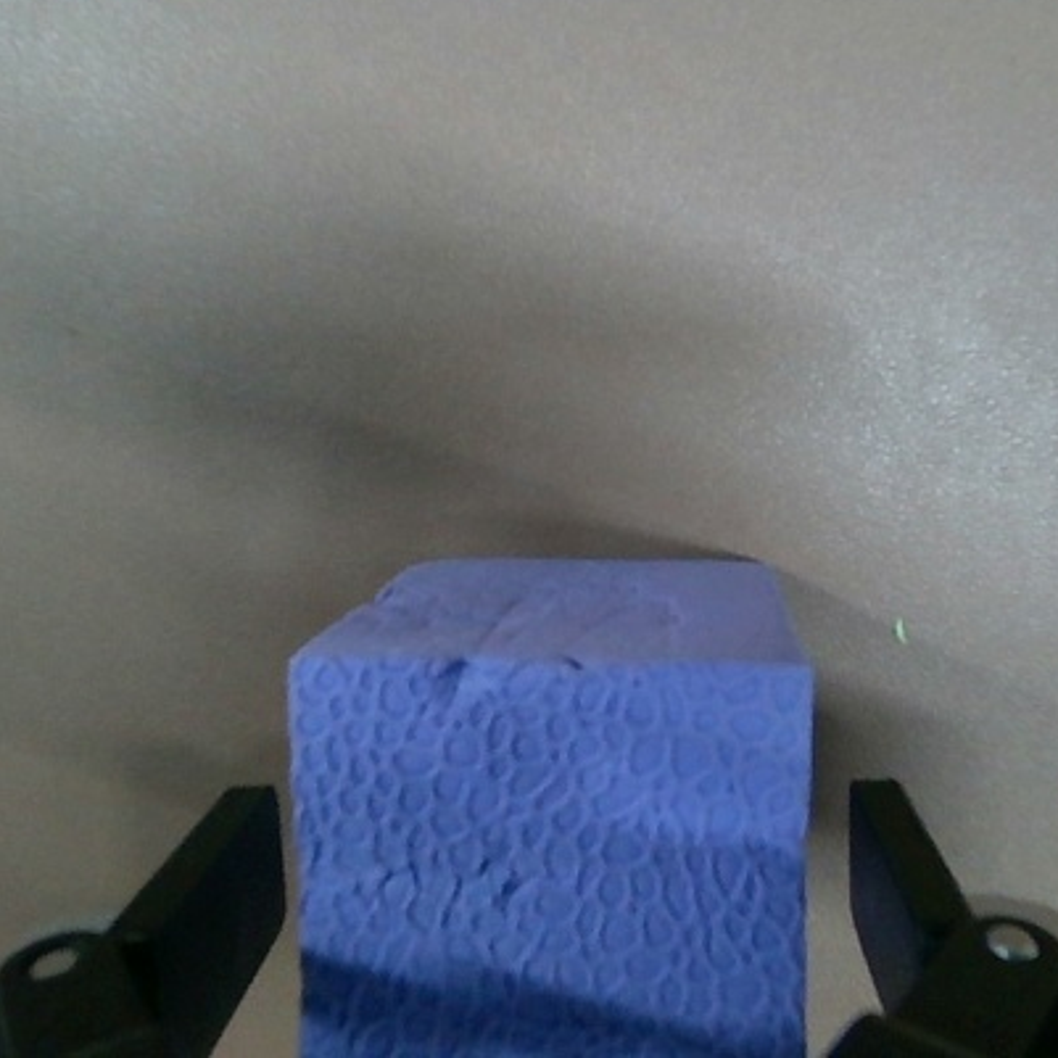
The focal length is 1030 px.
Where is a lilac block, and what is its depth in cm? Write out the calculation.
Location: (555, 753)
Edge pixels: (296, 808), (806, 808)
Span in the image = 806 − 296 = 510 px
Actual span ≈ 5.6 cm
Distance = focal length × actual span ÷ span in the image = 1030 × 5.6 ÷ 510 = 11.3 cm
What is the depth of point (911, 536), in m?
0.163
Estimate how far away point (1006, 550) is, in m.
0.163
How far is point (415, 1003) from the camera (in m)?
0.113
